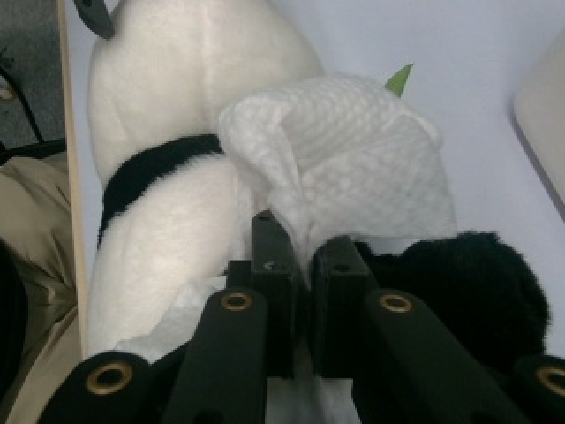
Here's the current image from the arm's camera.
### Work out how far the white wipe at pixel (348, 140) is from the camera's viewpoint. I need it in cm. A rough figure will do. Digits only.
10

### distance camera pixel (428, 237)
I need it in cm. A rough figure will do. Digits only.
10

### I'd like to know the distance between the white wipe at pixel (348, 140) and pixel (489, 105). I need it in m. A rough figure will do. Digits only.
0.25

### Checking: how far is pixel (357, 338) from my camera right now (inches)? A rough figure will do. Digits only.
3

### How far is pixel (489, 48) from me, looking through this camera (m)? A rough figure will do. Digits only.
0.32

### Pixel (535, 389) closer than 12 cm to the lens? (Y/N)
Y

